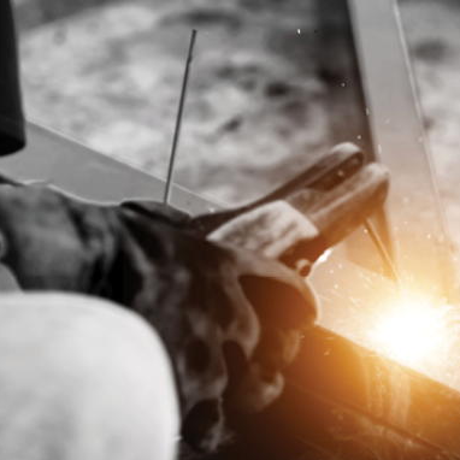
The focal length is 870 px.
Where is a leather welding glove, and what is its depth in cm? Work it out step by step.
Location: (213, 317)
Edge pixels: (139, 204), (269, 404)
Span in pixels = √((269 - 139)² + (404 - 204)²) = 239 px
Physical span ≈ 15.0 cm
Distance from the camera = focal length × physical span / span in pixels = 870 × 15.0 / 239 = 54.6 cm
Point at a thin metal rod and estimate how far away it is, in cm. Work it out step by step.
Location: (180, 117)
Edge pixels: (165, 204), (194, 29)
Span in pixels = √((194 - 165)² + (204 - 29)²) = 177 px
Physical span ≈ 13.7 cm
Distance from the camera = focal length × physical span / span in pixels = 870 × 13.7 / 177 = 67.3 cm
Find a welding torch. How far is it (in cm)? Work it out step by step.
Location: (301, 195)
Edge pixels: (166, 188), (371, 214)
Span in pixels = √((371 - 166)² + (214 - 188)²) = 207 px
Physical span ≈ 14.3 cm
Distance from the camera = focal length × physical span / span in pixels = 870 × 14.3 / 207 = 60.1 cm
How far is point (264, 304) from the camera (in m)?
0.560
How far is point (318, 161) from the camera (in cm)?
63.0
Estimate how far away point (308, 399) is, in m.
0.694
